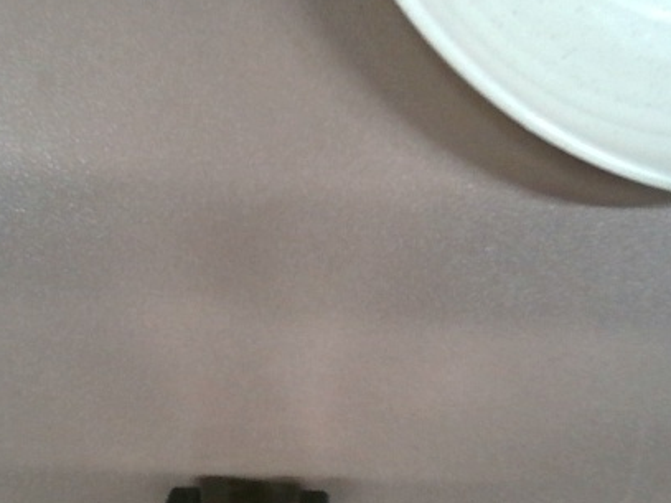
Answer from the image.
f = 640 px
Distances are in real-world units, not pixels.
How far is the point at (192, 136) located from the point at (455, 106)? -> Around 6.3 cm, point to point.
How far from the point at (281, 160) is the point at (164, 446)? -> That's roughly 7.7 cm.
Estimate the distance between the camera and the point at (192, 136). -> 15.2 cm.
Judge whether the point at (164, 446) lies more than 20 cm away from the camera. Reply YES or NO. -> NO.
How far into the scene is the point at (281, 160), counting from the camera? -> I'd say 15.4 cm.
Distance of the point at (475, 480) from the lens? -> It's roughly 16.4 cm from the lens.
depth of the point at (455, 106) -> The depth is 15.7 cm.
